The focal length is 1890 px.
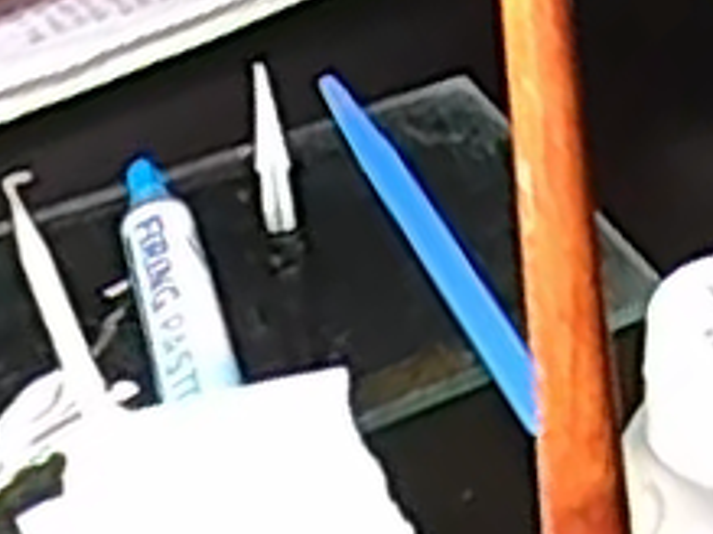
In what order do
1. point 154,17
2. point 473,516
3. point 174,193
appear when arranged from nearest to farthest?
1. point 473,516
2. point 174,193
3. point 154,17

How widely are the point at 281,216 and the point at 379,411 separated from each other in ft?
0.199

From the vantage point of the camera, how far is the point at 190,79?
0.509 m

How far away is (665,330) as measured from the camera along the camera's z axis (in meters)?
0.346

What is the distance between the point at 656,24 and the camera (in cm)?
53.1

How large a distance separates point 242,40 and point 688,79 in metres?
0.125

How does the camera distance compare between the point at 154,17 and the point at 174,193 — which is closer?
the point at 174,193

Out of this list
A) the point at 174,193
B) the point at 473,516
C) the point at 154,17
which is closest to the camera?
the point at 473,516

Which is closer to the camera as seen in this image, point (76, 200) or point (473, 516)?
point (473, 516)

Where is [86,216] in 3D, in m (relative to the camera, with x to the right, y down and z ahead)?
(-0.063, -0.012, 0.463)

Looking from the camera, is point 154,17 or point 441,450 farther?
point 154,17

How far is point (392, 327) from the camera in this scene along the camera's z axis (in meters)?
0.433

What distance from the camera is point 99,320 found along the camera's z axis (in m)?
0.436

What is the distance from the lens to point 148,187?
45.8cm

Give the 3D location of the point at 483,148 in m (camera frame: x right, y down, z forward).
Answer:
(0.032, -0.030, 0.479)

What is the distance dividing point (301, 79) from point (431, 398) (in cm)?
11.7

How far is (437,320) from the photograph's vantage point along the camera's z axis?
0.432 m

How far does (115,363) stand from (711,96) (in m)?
0.196

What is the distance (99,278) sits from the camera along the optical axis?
44.5cm

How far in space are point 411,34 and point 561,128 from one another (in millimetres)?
381

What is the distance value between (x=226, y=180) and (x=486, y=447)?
0.342ft

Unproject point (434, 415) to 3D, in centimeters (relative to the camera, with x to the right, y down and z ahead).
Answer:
(1.7, 3.2, 41.4)

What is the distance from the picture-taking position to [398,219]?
457 mm
